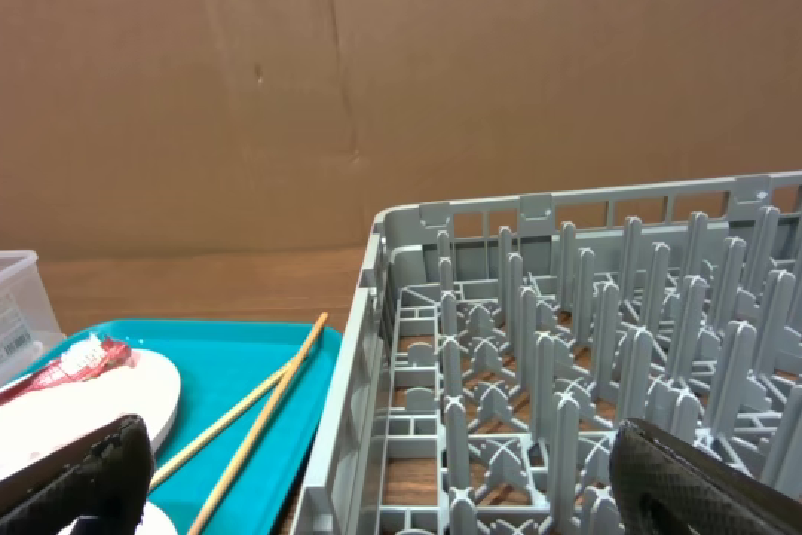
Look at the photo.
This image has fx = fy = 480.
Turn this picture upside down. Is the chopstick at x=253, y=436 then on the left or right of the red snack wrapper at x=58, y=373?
left
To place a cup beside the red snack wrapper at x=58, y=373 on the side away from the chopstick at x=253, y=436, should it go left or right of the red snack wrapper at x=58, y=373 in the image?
left
